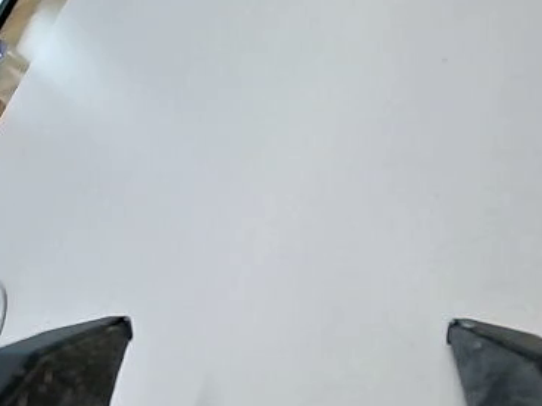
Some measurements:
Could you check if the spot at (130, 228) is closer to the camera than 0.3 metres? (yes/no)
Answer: yes
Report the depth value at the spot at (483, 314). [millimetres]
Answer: approximately 101 millimetres
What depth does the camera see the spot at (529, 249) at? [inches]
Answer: approximately 4.1 inches
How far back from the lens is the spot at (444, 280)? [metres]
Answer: approximately 0.110 metres
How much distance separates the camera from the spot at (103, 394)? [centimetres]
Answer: approximately 8.4 centimetres
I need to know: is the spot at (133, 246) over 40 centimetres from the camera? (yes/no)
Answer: no
